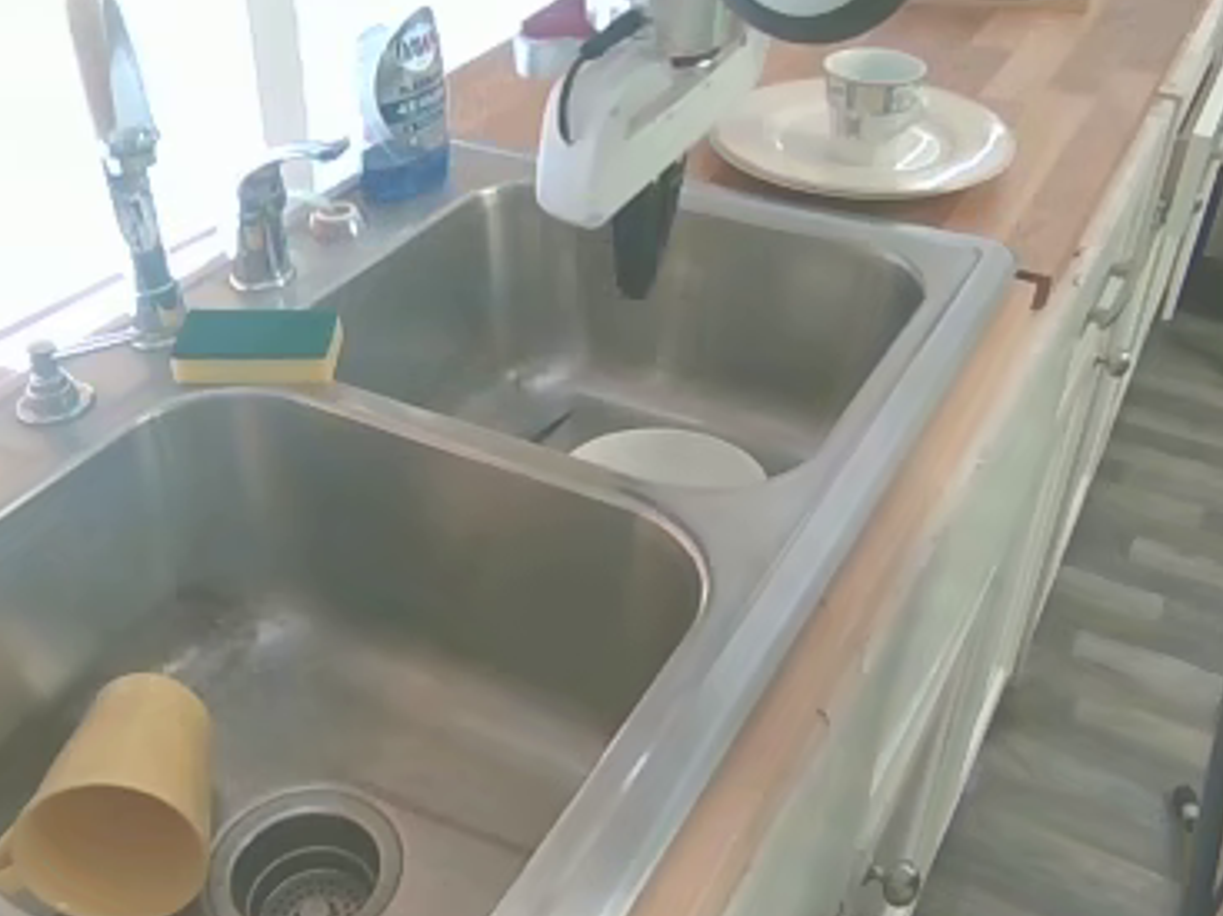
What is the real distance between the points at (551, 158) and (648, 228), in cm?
11.3
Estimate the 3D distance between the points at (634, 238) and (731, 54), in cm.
11.7
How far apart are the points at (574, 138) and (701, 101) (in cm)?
11.8
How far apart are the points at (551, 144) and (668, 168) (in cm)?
11.3
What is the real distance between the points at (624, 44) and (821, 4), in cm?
14.9
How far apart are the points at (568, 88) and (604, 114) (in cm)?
2.4
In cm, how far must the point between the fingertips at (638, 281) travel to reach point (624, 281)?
1.1
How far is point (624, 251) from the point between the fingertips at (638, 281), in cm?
3.1
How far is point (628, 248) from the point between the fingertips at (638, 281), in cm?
3.5
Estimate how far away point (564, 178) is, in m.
0.664
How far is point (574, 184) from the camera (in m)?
0.662
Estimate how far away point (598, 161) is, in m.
0.653
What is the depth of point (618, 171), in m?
0.676
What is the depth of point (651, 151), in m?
0.702
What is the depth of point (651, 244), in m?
0.771
